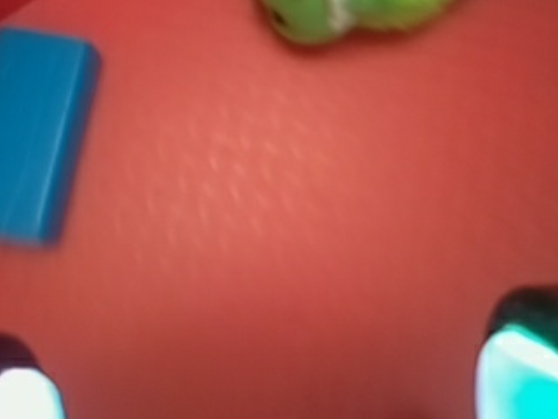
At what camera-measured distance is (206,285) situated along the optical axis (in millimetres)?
175

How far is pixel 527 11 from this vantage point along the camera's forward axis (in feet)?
0.62

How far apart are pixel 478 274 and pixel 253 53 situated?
100mm

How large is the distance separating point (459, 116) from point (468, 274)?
2.00 inches

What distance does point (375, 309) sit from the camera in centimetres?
17.8

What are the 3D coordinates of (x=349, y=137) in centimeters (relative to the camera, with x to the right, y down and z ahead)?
(2.2, -2.3, 18.1)

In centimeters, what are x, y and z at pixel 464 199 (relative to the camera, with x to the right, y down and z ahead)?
(5.9, -0.3, 18.2)

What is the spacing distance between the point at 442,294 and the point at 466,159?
0.142 feet

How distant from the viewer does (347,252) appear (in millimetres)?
178

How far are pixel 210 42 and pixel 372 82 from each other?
0.05 metres

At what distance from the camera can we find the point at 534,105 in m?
0.19

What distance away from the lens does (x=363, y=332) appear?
17.7 centimetres

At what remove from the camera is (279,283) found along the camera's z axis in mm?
176

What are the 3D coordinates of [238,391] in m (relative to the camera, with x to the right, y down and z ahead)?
(-0.012, 0.054, 0.173)

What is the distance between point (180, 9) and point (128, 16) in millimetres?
17

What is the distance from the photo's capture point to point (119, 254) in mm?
173

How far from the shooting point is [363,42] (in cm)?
18.3

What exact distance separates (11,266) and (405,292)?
119 mm
